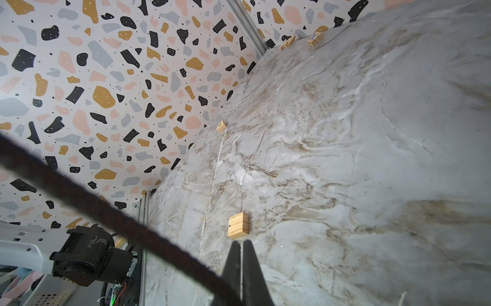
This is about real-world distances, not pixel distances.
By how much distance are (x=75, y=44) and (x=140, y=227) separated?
28.81 inches

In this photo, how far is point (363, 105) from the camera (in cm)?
24.9

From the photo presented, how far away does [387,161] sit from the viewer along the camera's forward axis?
0.623 ft

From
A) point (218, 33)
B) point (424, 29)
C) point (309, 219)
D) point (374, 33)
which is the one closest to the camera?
point (309, 219)

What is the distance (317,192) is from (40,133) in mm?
781

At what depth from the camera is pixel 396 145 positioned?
19.3 centimetres

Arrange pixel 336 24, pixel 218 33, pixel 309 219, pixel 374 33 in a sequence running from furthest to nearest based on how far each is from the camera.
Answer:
pixel 218 33, pixel 336 24, pixel 374 33, pixel 309 219

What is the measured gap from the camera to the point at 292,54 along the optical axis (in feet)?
1.658

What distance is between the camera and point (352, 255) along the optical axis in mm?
165

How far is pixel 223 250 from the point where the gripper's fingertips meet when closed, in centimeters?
20.3

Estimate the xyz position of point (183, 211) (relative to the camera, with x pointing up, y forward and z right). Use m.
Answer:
(-0.137, 0.420, -0.141)

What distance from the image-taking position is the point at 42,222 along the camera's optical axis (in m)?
0.580

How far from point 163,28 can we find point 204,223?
0.612m

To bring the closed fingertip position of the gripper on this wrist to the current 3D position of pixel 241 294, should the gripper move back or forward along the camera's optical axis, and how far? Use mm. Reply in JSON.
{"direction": "back", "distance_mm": 27}

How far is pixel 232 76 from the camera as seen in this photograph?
28.36 inches

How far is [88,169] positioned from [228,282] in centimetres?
75.3

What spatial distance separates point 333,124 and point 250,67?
57.2 cm

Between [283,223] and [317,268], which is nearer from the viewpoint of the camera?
[317,268]

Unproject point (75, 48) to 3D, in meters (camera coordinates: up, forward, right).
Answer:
(0.287, 0.512, -0.495)

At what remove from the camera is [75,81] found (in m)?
0.530

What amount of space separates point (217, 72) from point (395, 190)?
2.191 ft

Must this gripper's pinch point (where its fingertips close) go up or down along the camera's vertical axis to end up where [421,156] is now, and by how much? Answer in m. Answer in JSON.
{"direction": "up", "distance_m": 0.046}

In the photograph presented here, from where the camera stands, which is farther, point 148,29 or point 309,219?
point 148,29

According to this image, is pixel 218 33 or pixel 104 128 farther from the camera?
pixel 218 33

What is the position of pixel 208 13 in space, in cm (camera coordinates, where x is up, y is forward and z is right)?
(47.1, 62.2, -12.0)

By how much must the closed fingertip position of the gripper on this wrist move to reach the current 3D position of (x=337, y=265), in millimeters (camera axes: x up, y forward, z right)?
(-54, 74, 95)

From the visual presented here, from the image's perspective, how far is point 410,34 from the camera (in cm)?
26.5
